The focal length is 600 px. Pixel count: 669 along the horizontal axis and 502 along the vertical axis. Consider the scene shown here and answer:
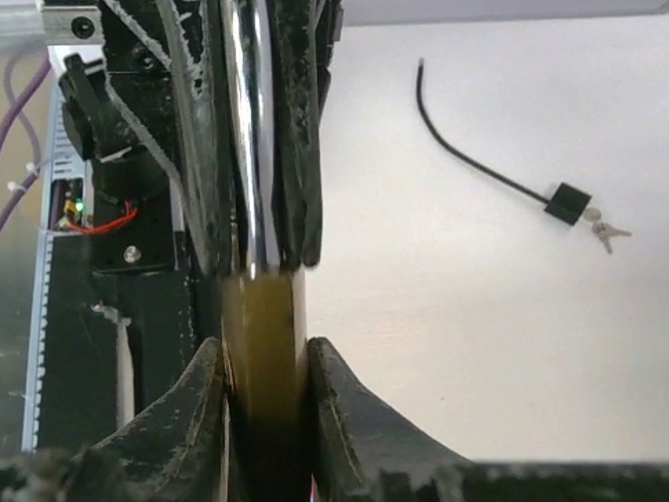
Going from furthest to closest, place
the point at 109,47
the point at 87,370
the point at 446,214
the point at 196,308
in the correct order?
1. the point at 446,214
2. the point at 196,308
3. the point at 87,370
4. the point at 109,47

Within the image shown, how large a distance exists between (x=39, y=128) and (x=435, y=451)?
0.611 metres

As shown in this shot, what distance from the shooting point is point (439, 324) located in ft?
1.657

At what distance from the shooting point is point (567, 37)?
30.27 inches

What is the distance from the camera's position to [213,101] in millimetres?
96

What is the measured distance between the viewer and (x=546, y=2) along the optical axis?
865mm

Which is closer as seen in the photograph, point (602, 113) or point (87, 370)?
point (87, 370)

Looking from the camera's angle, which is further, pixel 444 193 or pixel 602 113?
pixel 602 113

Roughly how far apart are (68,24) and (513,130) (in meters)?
0.574

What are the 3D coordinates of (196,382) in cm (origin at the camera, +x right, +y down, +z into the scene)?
(-2.5, 2.4, 10.6)

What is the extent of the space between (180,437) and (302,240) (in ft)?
0.123

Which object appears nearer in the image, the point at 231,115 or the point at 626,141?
the point at 231,115

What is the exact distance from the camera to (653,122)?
69.3cm

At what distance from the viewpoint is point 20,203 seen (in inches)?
20.67

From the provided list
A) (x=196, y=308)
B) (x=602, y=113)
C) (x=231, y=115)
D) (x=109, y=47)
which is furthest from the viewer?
(x=602, y=113)

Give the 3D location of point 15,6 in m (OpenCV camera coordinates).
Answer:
(-0.380, -0.293, 0.682)

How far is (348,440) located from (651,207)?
0.619m

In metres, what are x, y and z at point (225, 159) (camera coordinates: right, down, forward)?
(-0.018, -0.015, 0.096)

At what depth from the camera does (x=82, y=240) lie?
0.505 m

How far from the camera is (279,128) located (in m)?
0.097

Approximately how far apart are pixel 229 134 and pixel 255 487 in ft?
0.215

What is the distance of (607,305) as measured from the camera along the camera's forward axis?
0.538 metres
